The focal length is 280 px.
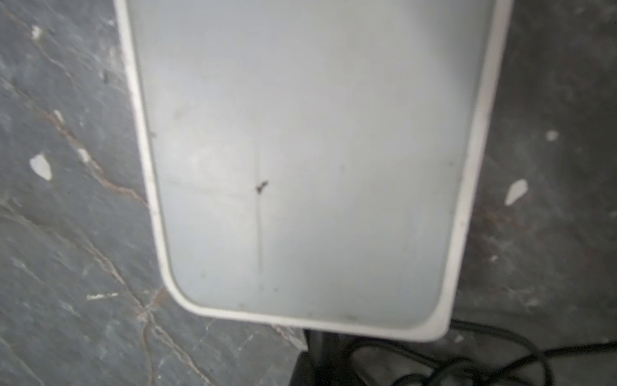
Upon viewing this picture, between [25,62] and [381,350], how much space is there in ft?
0.442

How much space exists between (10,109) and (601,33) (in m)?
0.159

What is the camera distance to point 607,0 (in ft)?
0.190

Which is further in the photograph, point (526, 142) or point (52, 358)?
point (52, 358)

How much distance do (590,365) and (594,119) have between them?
71 millimetres

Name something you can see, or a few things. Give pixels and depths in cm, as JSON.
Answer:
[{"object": "dark plug", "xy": [323, 347], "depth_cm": 7.9}]

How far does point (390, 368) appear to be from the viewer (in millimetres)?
93

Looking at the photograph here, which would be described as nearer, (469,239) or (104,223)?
(469,239)

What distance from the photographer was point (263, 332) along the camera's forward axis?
3.88 inches

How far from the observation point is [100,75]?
0.084 metres

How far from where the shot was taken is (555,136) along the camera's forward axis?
6.6 centimetres

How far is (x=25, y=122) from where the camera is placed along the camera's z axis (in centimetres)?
9.3

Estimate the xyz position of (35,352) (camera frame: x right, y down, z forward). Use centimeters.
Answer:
(-11.4, 6.3, 12.3)

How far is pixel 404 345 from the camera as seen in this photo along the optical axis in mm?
90

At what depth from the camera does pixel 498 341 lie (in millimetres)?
83

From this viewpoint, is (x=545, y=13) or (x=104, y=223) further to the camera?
(x=104, y=223)

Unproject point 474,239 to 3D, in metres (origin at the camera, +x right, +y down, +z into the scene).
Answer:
(0.047, 0.012, 0.077)

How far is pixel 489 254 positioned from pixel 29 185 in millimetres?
147
